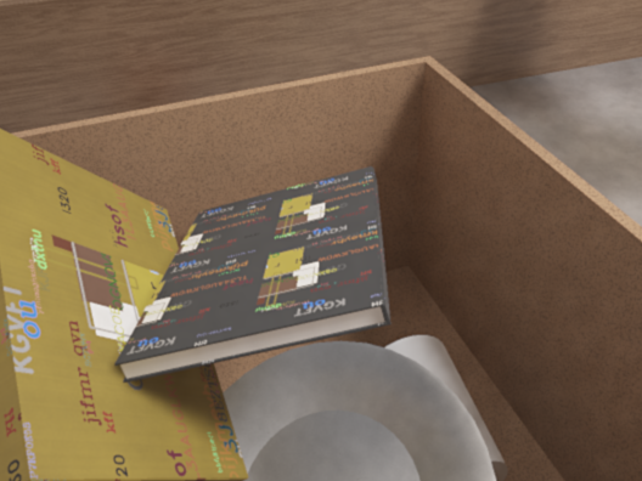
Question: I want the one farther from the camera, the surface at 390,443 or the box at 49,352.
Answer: The surface at 390,443

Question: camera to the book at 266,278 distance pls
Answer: 36.5cm

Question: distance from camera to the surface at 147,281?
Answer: 40.1cm

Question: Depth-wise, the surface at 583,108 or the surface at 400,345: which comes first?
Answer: The surface at 400,345

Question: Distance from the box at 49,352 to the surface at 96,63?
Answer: 57.4cm

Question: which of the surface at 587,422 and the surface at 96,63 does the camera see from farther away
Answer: The surface at 96,63

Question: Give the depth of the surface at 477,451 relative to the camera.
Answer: 41.3cm

